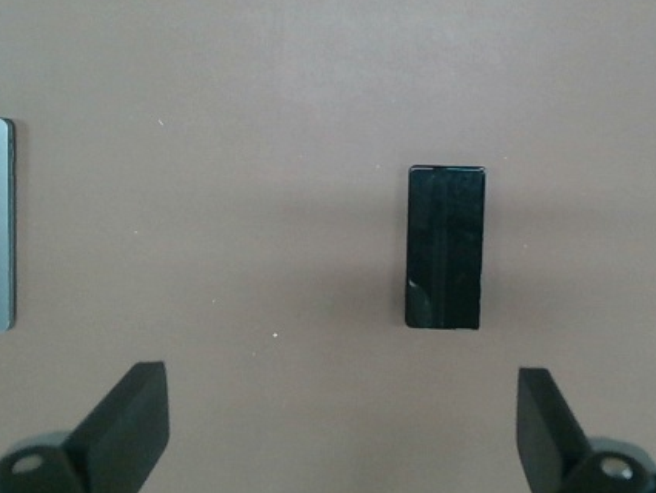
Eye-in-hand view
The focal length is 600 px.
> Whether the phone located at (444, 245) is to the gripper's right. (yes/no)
yes
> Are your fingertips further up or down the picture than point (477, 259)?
down
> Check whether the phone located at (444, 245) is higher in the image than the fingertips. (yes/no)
yes
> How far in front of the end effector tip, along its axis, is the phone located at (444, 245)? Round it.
approx. 39 cm
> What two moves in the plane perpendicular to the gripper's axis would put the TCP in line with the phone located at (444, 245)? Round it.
right: 7 cm and down: 6 cm
